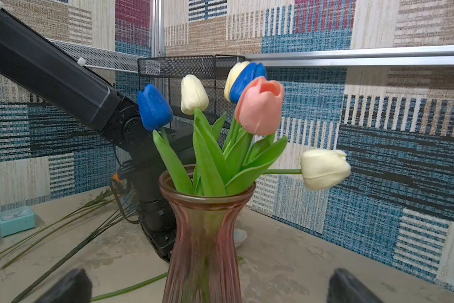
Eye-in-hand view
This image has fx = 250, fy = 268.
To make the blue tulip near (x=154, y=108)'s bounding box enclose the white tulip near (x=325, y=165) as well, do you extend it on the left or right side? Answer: right
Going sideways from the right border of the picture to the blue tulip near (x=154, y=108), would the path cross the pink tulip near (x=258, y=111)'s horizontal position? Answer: yes
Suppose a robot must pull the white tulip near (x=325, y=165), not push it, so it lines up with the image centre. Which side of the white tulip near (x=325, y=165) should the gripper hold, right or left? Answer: left
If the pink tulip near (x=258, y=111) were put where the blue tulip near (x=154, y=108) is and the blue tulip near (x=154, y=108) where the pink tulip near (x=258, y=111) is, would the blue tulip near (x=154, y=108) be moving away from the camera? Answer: no
